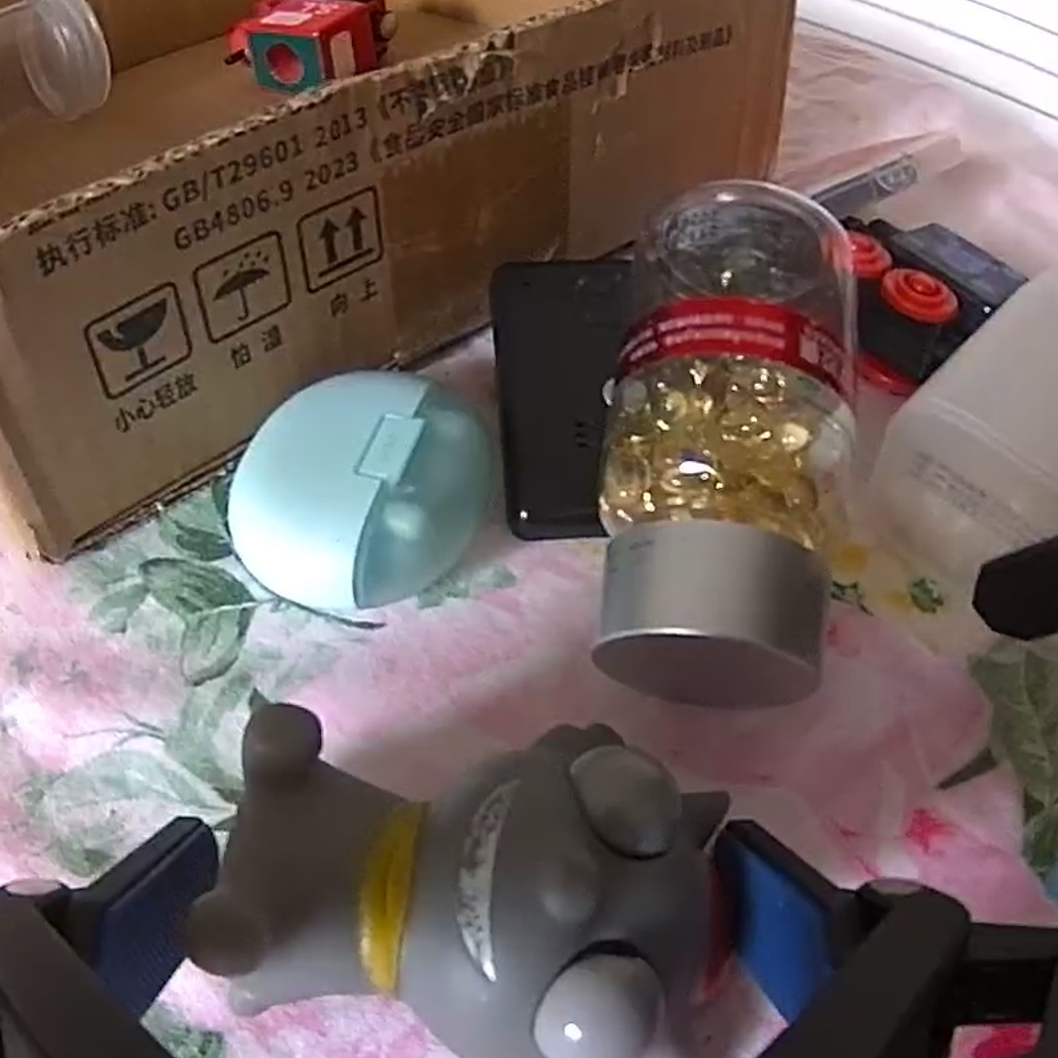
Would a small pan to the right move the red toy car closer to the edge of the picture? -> yes
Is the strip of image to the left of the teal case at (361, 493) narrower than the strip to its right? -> yes
